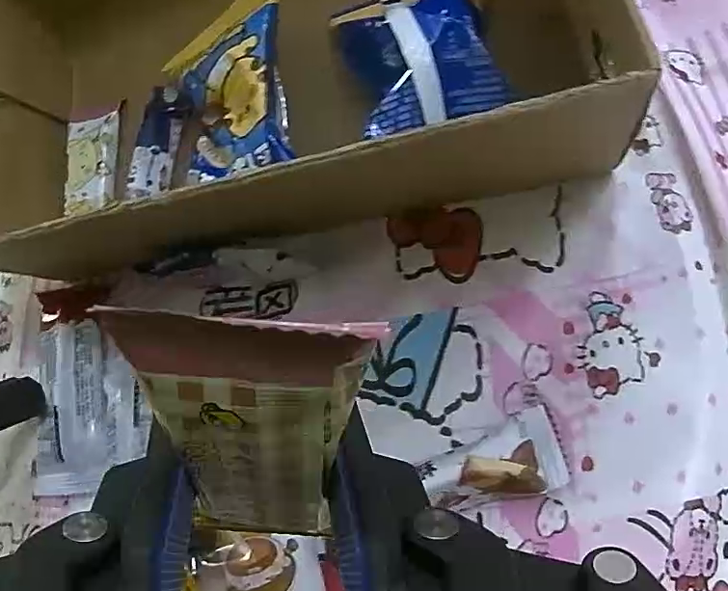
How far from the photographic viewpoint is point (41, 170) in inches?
11.17

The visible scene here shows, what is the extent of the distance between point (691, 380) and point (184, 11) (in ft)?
0.995

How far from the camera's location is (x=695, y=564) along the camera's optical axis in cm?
16.1

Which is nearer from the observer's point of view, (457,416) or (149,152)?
(457,416)

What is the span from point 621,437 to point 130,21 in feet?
1.073

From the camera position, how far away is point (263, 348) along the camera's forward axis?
78 mm

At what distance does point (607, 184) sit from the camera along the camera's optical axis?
0.223 m

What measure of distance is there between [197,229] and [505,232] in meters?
0.119

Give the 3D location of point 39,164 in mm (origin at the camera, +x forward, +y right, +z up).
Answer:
(282, -175, 71)

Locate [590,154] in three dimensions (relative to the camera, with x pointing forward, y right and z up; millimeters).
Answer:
(193, 80, 47)

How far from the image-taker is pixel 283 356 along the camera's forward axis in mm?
78

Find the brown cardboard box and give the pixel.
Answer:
(285, 192)

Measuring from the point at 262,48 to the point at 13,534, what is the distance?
26.1 centimetres

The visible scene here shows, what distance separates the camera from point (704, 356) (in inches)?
7.28

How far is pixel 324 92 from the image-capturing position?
259 millimetres

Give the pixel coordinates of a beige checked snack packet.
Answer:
(252, 423)

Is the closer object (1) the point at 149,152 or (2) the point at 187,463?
(2) the point at 187,463

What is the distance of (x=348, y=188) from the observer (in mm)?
187

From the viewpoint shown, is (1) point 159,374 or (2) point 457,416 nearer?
(1) point 159,374
